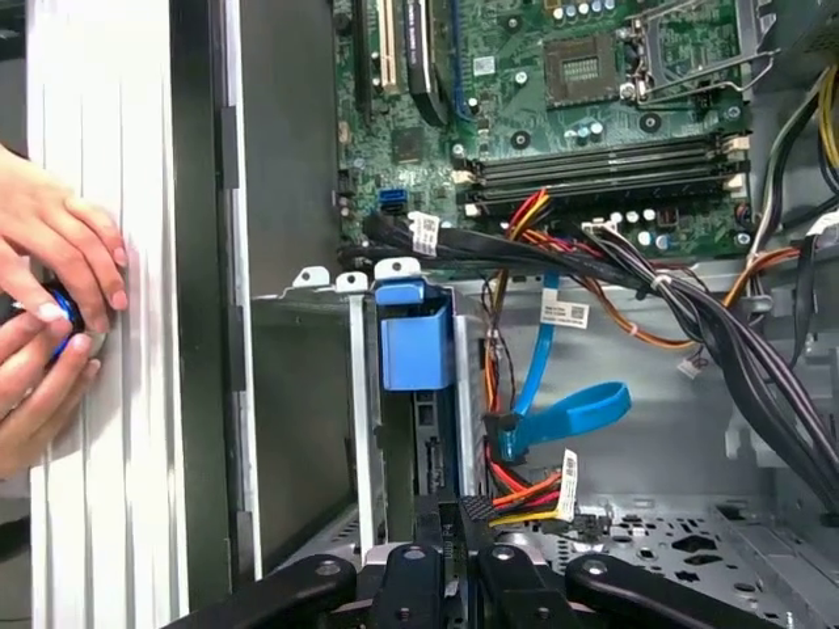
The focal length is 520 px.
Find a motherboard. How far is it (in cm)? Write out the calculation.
Location: (479, 104)
Edge pixels: (338, 129), (747, 129)
Size in the image = 747 - 338 = 409 px
Real size ≈ 24.3 cm
Depth = focal length × real size / size in the image = 520 × 24.3 / 409 = 30.9 cm
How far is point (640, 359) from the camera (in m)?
0.315
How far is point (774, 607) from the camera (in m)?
0.198
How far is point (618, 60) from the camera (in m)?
0.306
